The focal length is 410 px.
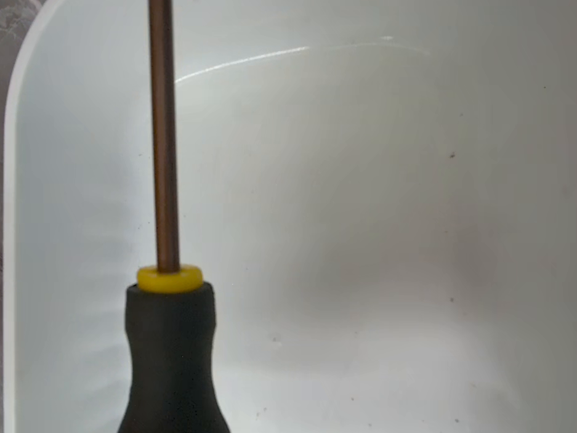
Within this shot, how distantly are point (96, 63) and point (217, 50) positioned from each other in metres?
0.049

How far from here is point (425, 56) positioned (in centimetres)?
16.3

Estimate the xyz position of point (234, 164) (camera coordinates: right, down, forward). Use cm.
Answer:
(-2.4, -2.0, 17.8)

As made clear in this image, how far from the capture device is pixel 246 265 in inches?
6.88

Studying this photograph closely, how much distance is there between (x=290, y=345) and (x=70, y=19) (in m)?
0.139

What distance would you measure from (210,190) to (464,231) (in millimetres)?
95

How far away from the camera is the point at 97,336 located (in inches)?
6.38

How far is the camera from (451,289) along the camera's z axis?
0.161 m

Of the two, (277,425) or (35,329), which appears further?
(277,425)

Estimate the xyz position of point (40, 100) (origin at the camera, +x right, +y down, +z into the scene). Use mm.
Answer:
(-89, -40, 136)

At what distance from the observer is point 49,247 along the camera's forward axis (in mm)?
140

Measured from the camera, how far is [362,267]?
0.547ft

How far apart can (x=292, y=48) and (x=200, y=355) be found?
0.427 ft

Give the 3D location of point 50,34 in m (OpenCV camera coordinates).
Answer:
(-0.081, -0.059, 0.131)

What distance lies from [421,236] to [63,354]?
14.0 centimetres

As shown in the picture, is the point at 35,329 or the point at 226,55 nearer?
the point at 35,329

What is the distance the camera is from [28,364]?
12.8 cm

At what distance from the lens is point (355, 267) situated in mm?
167

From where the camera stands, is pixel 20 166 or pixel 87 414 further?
pixel 87 414

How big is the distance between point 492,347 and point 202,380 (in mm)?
117

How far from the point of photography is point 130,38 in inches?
5.97
